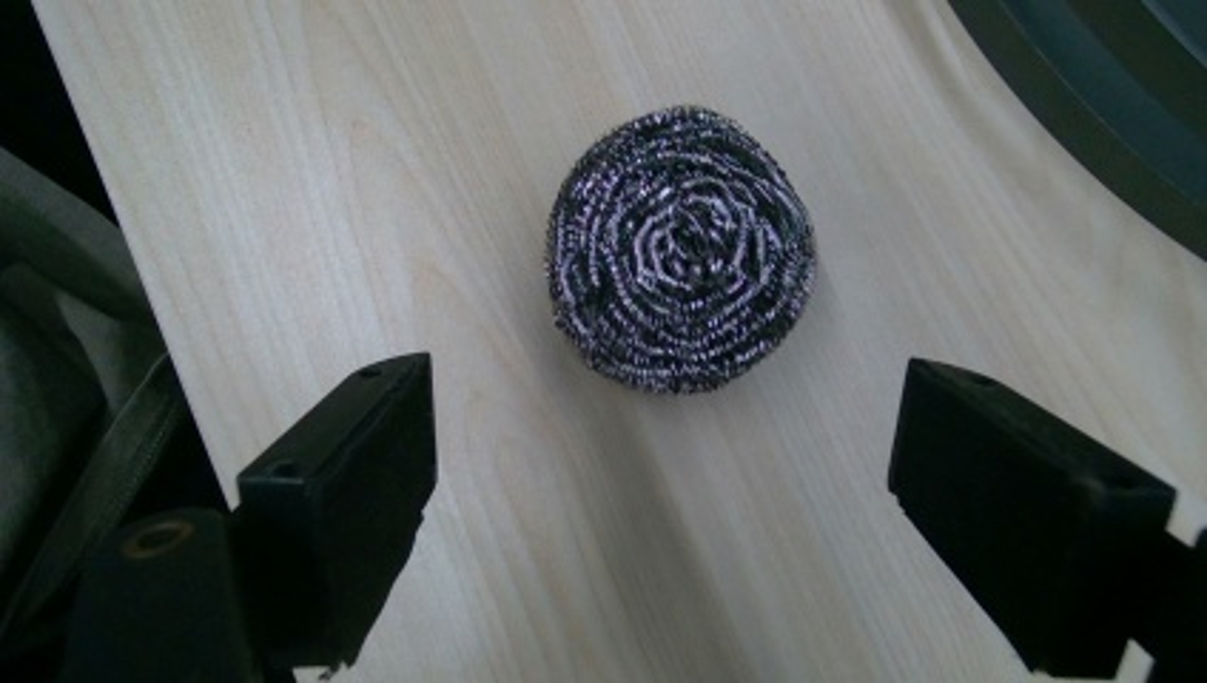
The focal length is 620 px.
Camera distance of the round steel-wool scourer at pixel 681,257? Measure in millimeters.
Its depth is about 126 millimeters.

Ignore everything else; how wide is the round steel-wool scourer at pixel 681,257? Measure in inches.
The round steel-wool scourer at pixel 681,257: about 2.2 inches.

